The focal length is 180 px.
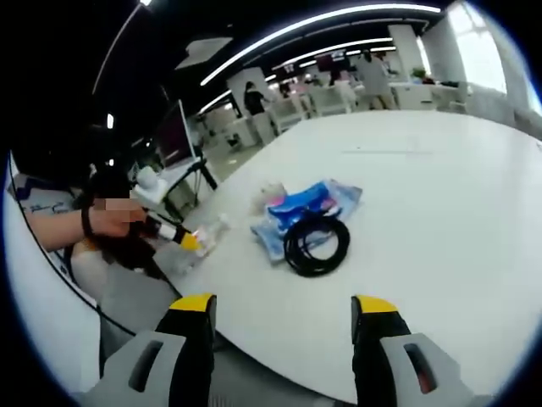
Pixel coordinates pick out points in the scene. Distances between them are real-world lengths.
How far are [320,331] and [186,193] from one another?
201.7 cm

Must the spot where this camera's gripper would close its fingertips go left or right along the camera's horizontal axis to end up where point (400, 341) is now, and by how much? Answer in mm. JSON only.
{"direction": "right", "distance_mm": 41}

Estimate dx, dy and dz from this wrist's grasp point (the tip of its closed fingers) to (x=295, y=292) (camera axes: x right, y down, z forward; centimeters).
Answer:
(1.3, 6.5, 11.8)

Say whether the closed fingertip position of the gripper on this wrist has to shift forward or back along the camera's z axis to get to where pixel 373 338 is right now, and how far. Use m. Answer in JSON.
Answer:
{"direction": "back", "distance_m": 0.071}

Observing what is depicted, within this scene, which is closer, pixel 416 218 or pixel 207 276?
pixel 416 218

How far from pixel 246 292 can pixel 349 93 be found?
2.873 metres

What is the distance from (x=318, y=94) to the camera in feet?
7.463

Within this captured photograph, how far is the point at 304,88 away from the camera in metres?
2.658

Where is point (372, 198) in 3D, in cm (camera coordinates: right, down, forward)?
(18.9, -2.3, 32.8)

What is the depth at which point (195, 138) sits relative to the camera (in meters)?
4.241

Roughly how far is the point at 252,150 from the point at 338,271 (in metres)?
3.658

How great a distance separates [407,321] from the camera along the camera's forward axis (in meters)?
0.142

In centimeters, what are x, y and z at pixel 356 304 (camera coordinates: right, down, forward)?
(4.6, 5.7, 9.0)

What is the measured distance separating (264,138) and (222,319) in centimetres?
360.0

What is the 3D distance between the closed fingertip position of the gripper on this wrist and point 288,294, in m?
0.137

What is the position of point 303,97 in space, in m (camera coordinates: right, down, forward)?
(0.414, -1.852, 2.526)

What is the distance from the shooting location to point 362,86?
2.073 meters

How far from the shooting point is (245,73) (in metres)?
3.467

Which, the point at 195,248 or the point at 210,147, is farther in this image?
the point at 210,147

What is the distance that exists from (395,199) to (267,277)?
0.929ft

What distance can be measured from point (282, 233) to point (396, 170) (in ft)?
1.041

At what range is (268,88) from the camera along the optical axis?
11.506 ft

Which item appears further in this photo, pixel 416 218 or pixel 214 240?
pixel 214 240

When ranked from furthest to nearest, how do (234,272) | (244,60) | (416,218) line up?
(244,60), (234,272), (416,218)

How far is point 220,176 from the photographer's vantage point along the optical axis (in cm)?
310.6

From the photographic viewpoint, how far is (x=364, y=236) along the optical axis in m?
0.272

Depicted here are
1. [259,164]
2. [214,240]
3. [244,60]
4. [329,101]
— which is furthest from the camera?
[244,60]
